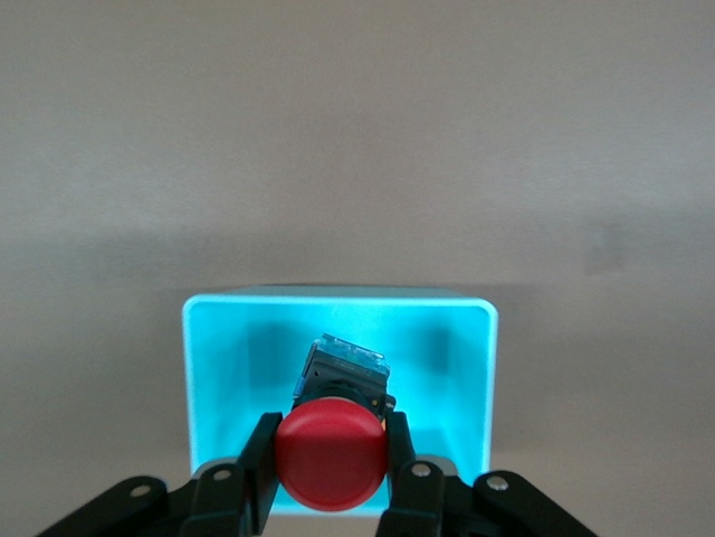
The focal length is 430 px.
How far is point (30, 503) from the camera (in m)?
0.289
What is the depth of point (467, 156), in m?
0.252
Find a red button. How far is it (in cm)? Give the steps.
Pixel: (331, 442)
Endpoints: (330, 398), (330, 510)
Size in pixels = 510 - 398 = 112 px
Real size: about 3.7 cm
Depth = focal length * real size / size in pixels = 430 * 3.7 / 112 = 14.2 cm
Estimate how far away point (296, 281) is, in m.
0.265
